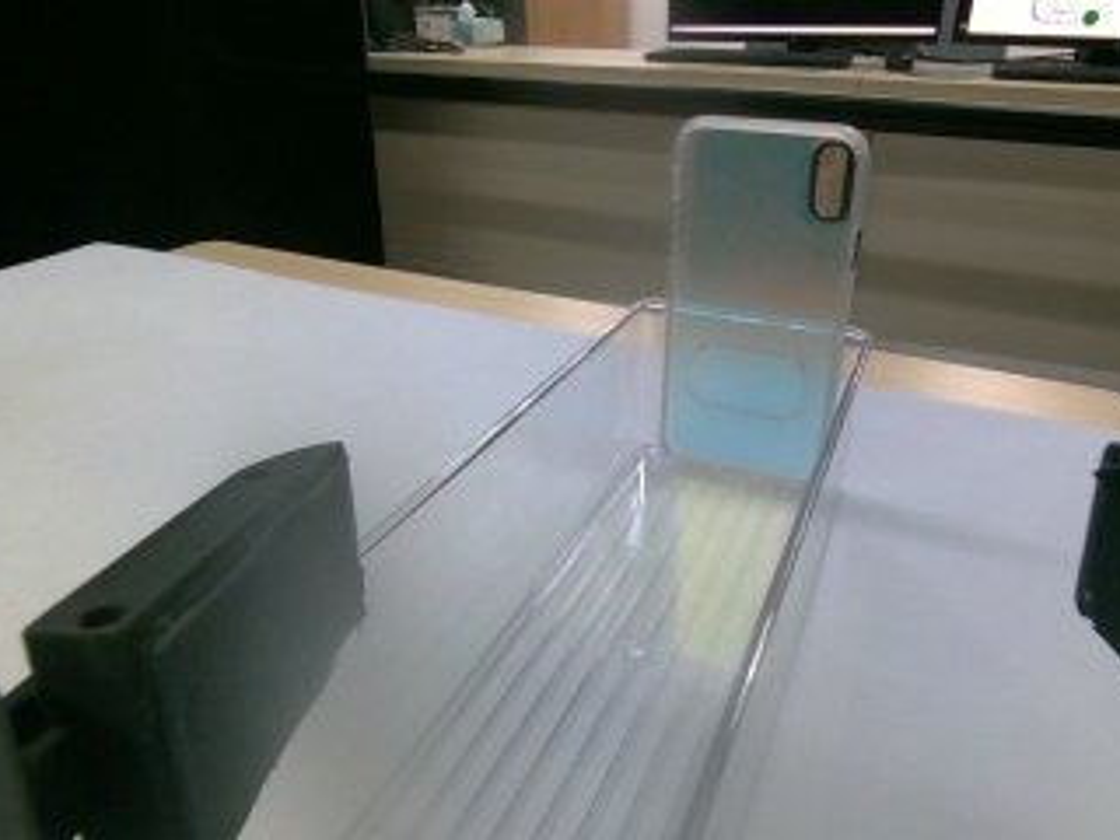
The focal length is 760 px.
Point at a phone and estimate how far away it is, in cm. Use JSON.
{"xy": [768, 173], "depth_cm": 28.2}
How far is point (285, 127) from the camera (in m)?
1.27
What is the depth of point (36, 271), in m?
0.57
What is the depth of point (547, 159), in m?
1.60
